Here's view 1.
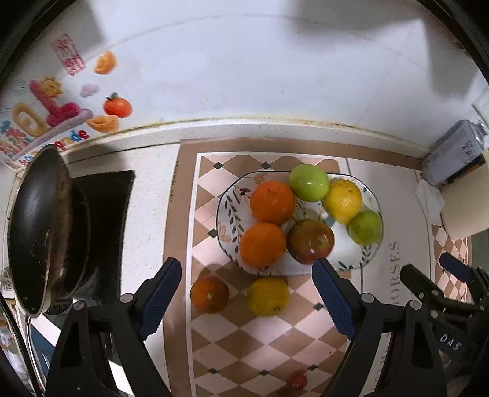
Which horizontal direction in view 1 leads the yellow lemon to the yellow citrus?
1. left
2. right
2. right
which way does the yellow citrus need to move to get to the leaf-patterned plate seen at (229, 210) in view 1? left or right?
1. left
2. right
1. left
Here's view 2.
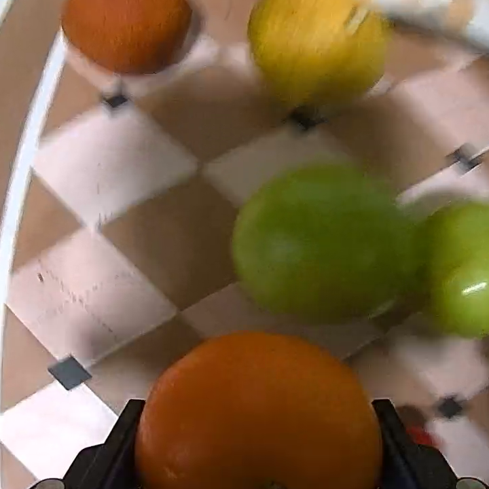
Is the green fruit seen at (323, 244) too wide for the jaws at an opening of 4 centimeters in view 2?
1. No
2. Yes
2. Yes
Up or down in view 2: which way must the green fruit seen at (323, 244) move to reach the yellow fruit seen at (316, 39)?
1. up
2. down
1. up
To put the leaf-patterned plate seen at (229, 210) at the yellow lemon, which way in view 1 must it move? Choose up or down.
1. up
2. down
2. down
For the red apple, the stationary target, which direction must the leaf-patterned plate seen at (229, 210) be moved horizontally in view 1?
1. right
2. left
1. right
